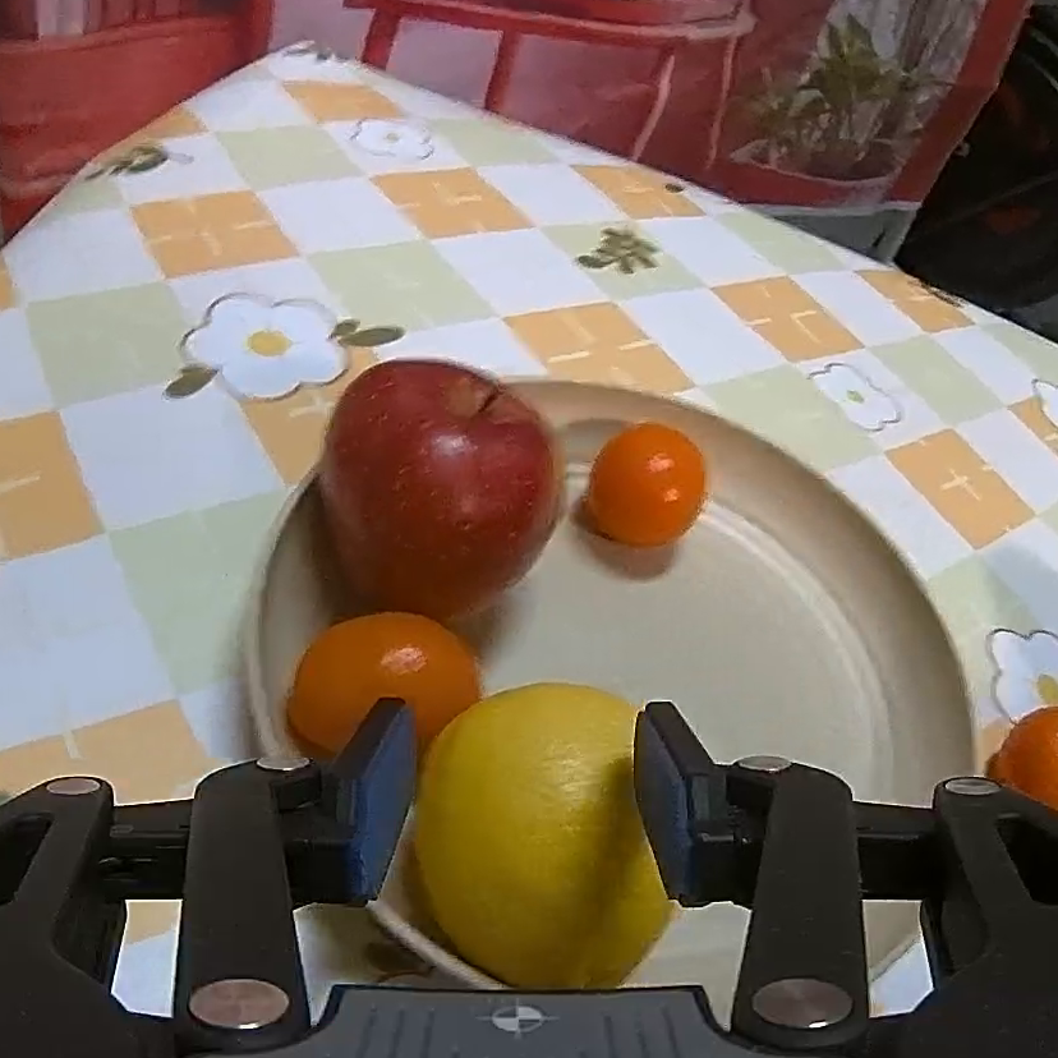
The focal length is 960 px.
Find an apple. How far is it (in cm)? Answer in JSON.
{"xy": [436, 467], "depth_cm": 21.0}
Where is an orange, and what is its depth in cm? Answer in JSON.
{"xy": [372, 657], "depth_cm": 20.3}
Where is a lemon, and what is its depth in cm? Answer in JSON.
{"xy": [528, 841], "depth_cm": 15.9}
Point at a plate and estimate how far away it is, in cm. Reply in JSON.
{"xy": [791, 634], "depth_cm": 28.0}
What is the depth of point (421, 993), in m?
0.063
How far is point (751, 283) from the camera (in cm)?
43.2
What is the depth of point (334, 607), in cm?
23.6
